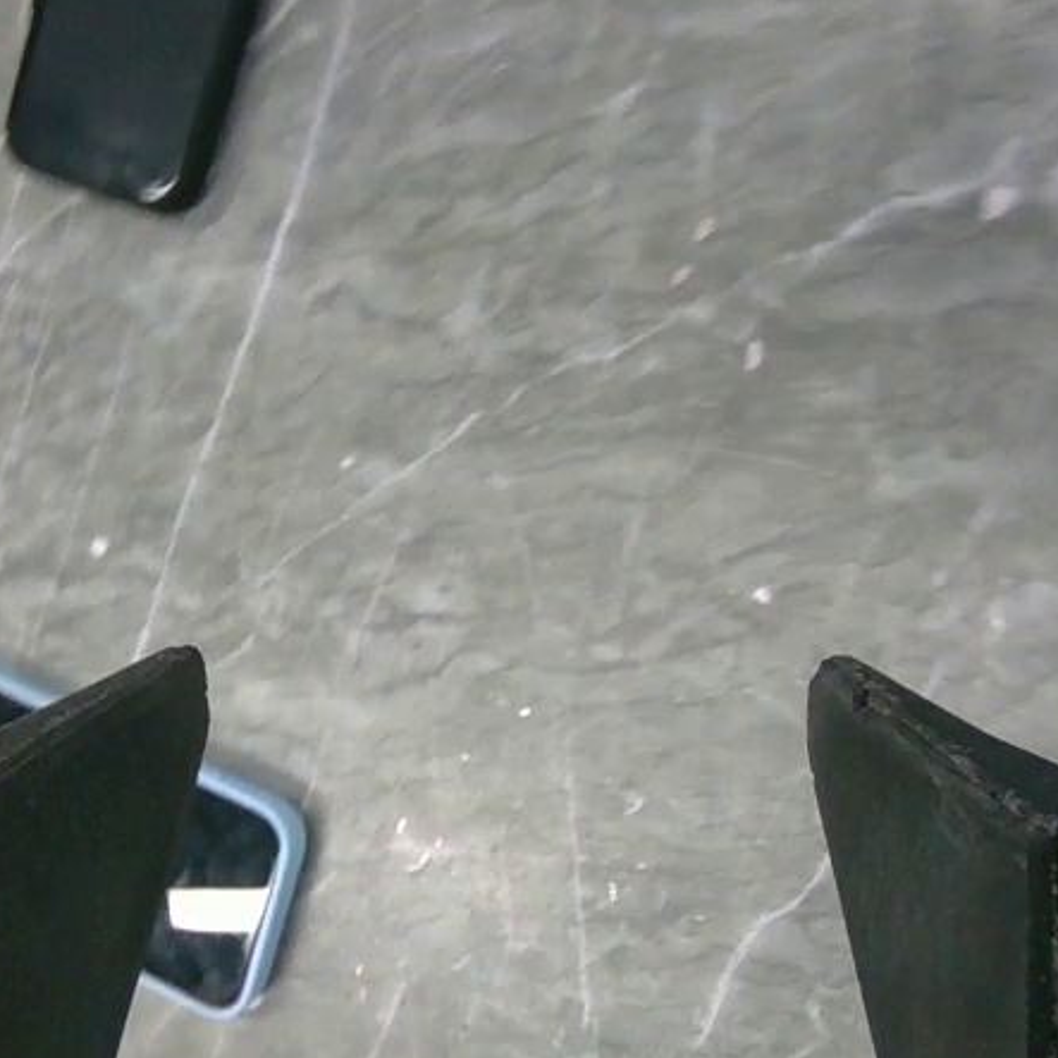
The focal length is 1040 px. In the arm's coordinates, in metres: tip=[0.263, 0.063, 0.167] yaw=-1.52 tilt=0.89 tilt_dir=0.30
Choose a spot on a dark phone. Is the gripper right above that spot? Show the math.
Dark phone: at (137, 34)
Where the gripper would land: (691, 599)
Error right in the picture ≈ -0.175 m
Error up in the picture ≈ 0.179 m
Picture right, in the arm's axes = (cos(yaw), sin(yaw)) = (cos(-1.52), sin(-1.52)) = (0.051, -0.999)
Picture up, in the arm's axes = (-sin(yaw), cos(yaw)) = (0.999, 0.051)
Move = error right · picture right + error up · picture up = -0.175 · (0.051, -0.999) + 0.179 · (0.999, 0.051) = (0.170, 0.184) m
Goal = tip + move = (0.263, 0.063) + (0.170, 0.184) = (0.433, 0.247) m
Distance to move = √(0.170² + 0.184²) = 0.251 m
Lined up (within 0.02 m)? 0.251 ≥ 0.02, so no
